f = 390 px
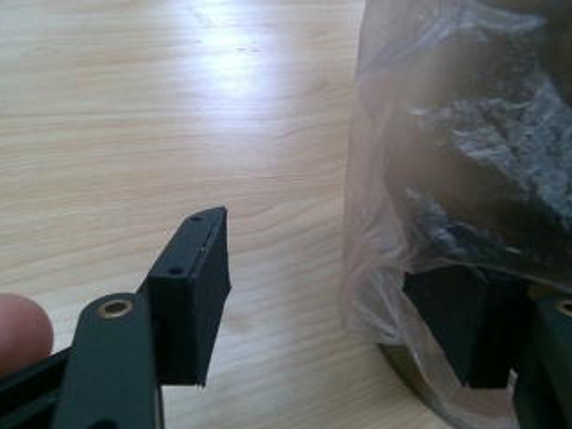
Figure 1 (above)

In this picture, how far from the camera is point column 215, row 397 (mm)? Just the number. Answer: 139
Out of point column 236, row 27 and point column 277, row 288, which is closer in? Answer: point column 277, row 288
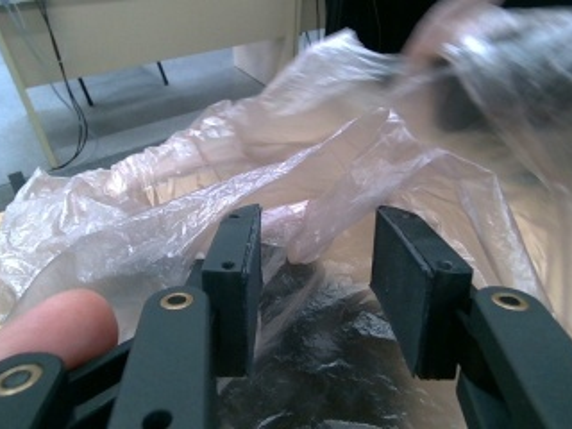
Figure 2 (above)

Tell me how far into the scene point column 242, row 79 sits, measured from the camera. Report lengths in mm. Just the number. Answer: 2193
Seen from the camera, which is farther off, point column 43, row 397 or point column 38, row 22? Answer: point column 38, row 22
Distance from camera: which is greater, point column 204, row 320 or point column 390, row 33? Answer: point column 390, row 33
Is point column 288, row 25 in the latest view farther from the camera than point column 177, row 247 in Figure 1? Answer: yes
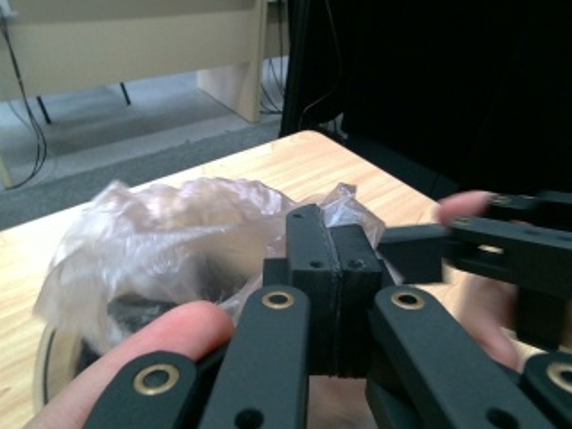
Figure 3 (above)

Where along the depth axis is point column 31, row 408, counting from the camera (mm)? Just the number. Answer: 276
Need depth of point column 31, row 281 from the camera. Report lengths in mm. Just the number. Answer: 361
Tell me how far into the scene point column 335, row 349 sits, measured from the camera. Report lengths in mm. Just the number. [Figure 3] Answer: 82
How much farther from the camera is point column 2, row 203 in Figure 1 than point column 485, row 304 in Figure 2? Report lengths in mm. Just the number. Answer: 111
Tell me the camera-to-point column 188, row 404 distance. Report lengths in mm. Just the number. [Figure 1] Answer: 137
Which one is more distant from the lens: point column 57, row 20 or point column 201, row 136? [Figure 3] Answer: point column 201, row 136
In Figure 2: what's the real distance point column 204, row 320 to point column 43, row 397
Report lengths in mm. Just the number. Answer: 22
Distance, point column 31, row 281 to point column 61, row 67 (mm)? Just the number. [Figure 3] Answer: 1265
